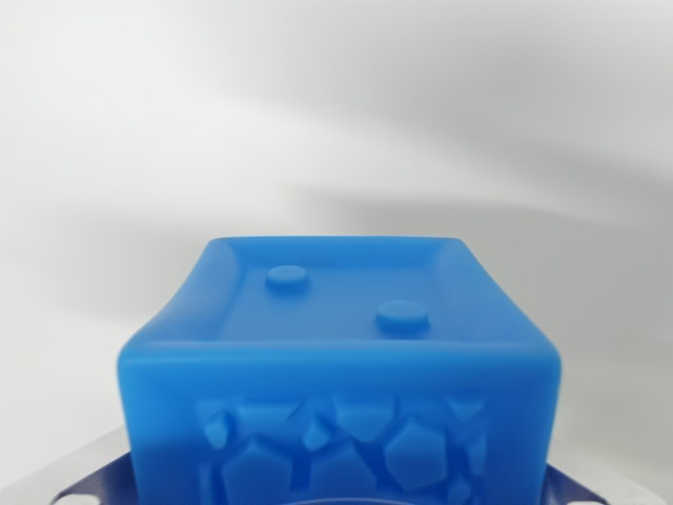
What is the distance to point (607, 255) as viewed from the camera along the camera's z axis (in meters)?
0.180

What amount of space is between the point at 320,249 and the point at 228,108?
0.081 m

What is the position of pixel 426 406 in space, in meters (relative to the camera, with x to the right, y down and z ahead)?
(0.011, 0.021, 0.072)

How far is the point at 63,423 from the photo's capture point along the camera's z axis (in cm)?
20.0

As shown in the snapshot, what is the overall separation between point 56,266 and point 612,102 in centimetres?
18.9

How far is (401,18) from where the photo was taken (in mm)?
159

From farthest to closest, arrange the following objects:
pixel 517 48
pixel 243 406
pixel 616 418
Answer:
pixel 616 418
pixel 517 48
pixel 243 406

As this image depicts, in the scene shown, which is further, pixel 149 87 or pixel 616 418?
pixel 616 418

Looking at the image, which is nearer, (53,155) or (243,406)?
(243,406)

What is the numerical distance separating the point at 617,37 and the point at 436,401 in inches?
5.54

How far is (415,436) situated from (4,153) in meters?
0.165

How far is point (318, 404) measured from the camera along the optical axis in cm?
7.2

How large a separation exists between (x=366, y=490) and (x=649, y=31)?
0.157 metres

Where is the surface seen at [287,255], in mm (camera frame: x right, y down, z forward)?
(-12, 0, 107)

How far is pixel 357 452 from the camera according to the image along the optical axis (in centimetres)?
7.4

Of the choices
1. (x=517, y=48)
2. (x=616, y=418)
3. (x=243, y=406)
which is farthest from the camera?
(x=616, y=418)

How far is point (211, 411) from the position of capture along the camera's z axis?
72mm

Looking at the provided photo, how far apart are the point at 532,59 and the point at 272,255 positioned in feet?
0.354

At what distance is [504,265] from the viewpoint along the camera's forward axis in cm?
18.1

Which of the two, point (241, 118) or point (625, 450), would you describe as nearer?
point (241, 118)

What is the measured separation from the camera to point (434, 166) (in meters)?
0.172

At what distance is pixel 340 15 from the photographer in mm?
159

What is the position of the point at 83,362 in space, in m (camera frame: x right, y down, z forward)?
(-0.094, 0.039, 0.193)
